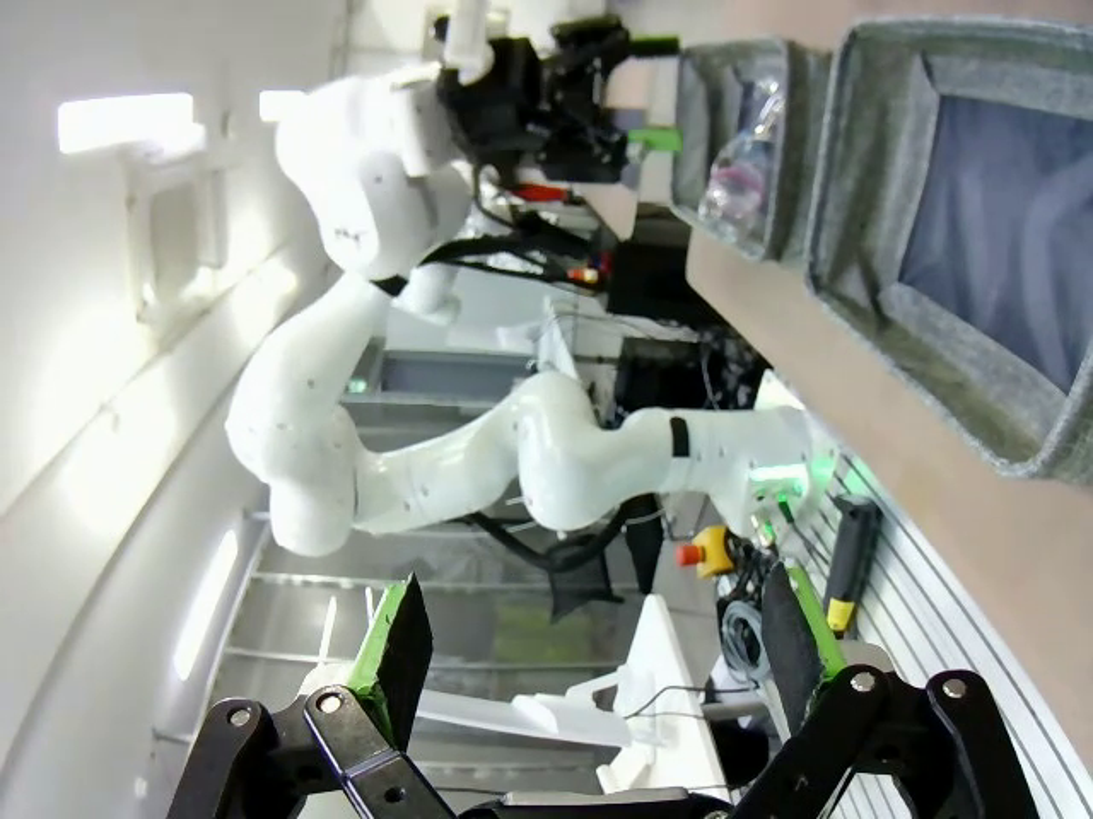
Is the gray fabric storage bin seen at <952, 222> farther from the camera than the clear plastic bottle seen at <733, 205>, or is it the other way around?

The clear plastic bottle

